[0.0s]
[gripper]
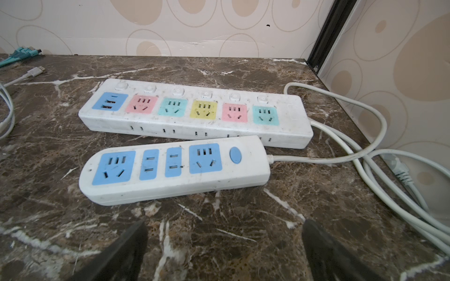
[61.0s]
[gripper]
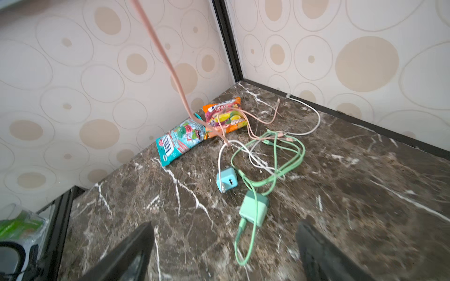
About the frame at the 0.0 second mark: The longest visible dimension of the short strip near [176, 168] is 189mm.
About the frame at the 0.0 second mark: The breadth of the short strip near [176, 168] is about 57mm.
